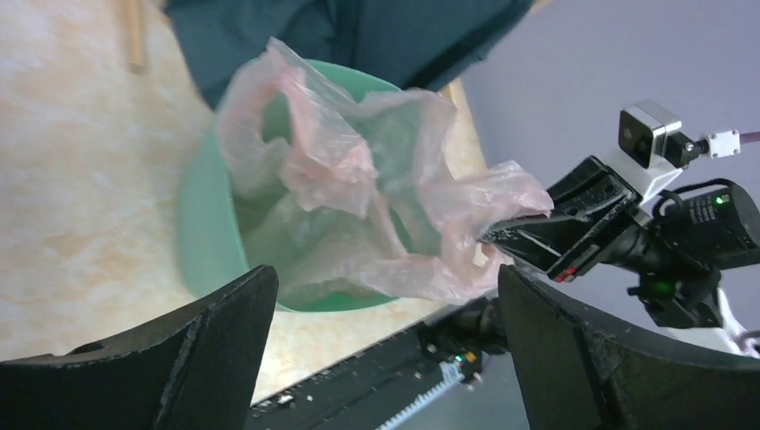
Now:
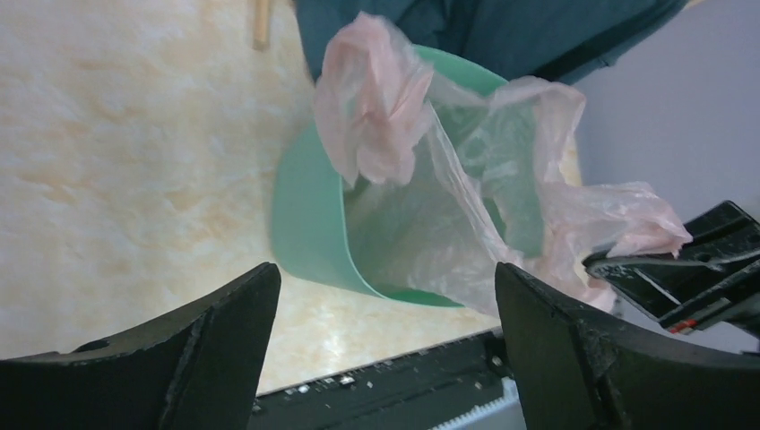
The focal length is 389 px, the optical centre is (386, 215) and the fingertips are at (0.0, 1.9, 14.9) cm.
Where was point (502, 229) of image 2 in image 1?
[407, 239]
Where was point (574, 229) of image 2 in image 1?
[455, 225]
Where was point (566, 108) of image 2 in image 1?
[442, 117]
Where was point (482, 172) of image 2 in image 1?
[384, 187]
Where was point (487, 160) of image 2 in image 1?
[387, 175]
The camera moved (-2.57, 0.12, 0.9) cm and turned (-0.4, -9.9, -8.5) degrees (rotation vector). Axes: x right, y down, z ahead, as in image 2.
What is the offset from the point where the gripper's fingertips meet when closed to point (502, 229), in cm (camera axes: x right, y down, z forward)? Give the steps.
Match in image 1: (407, 239)
Lens distortion: small
Without the rotation = (407, 239) rotated by (0.4, 9.9, 8.5) degrees = (472, 245)
Parallax in x = 472 - 502 = -30 px
Pixels from centre = 472 - 386 = 86 px
Depth = (focal length * move right - pixels from centre * move ahead) / parallax = (389 * (-2.57) - 86 * 0.9) / (-30) = (-999.73 - 77.4) / (-30) = -1077.13 / (-30) = 35.9 cm
Right of the camera = (x - centre x) * depth / focal length = (502 - 386) * 35.9 / 389 = 10.7 cm
Down from the camera = (y - centre y) * depth / focal length = (229 - 215) * 35.9 / 389 = 1.3 cm
Offset = (right, down, depth) - fingertips = (10.7, 1.3, 35.9) - (0.0, 1.9, 14.9) = (10.7, -0.6, 21.0) cm
Between the fingers? no
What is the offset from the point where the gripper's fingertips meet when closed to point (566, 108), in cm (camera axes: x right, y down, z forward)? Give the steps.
Match in image 1: (442, 117)
Lens distortion: small
Without the rotation = (442, 117) rotated by (0.4, 9.9, 8.5) degrees = (528, 125)
Parallax in x = 528 - 566 = -38 px
Pixels from centre = 528 - 386 = 142 px
Depth = (focal length * move right - pixels from centre * move ahead) / parallax = (389 * (-2.57) - 142 * 0.9) / (-38) = (-999.73 - 127.8) / (-38) = -1127.53 / (-38) = 29.7 cm
Right of the camera: about 13.9 cm
Down from the camera: about -8.2 cm
Offset = (right, down, depth) - fingertips = (13.9, -8.2, 29.7) - (0.0, 1.9, 14.9) = (13.9, -10.1, 14.8) cm
Between the fingers? no
